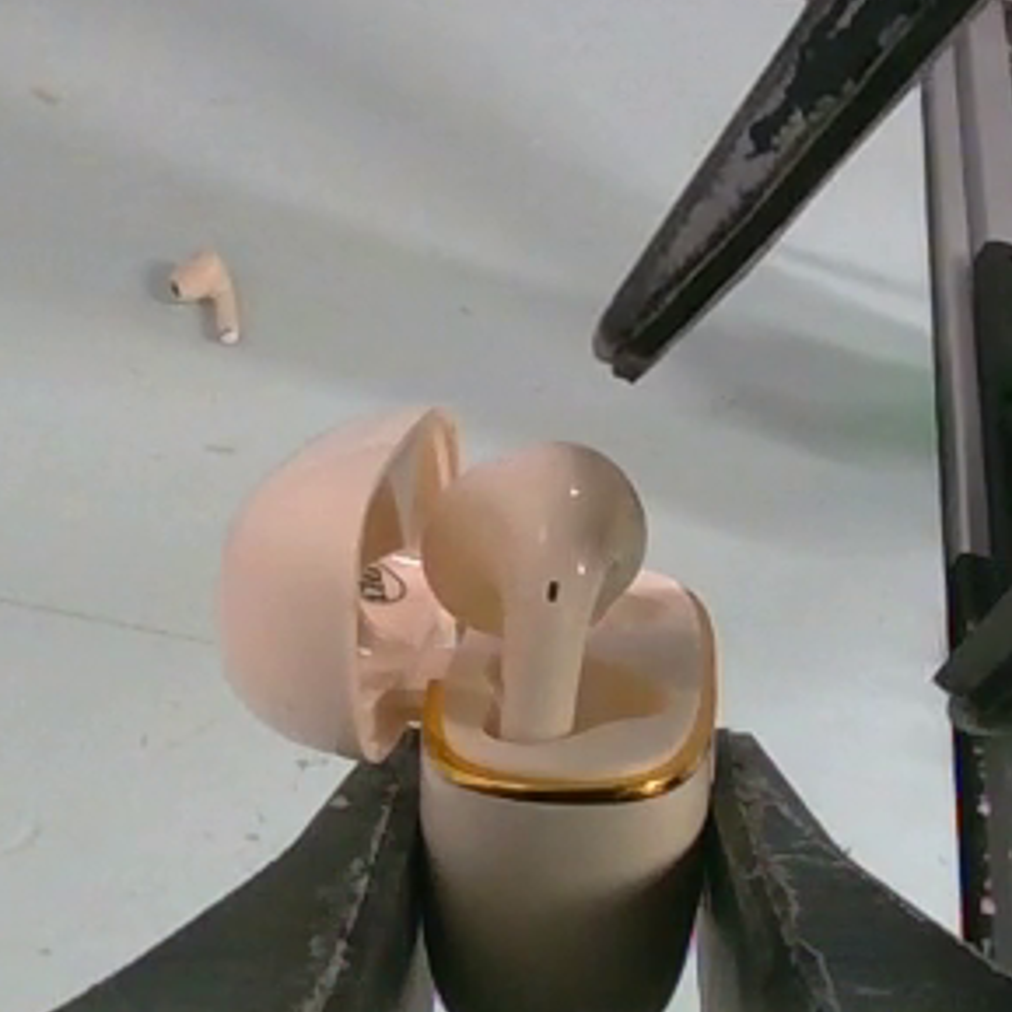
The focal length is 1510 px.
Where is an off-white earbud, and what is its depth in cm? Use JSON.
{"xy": [537, 523], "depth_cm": 11.6}
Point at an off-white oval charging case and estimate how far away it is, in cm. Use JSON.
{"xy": [558, 821], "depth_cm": 10.8}
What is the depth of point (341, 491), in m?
0.115
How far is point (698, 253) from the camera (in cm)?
11.6
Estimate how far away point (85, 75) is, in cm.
52.2
